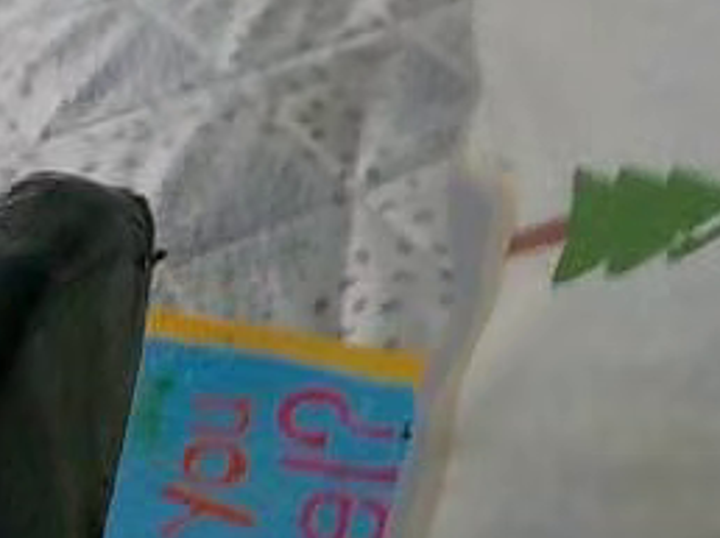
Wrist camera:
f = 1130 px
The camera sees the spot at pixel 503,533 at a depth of 240 millimeters.
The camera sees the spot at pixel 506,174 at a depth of 296 millimeters.
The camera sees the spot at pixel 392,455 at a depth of 362 millimeters.
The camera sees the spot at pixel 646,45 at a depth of 295 millimeters.
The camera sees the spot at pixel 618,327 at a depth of 237 millimeters.
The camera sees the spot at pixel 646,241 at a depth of 247 millimeters.
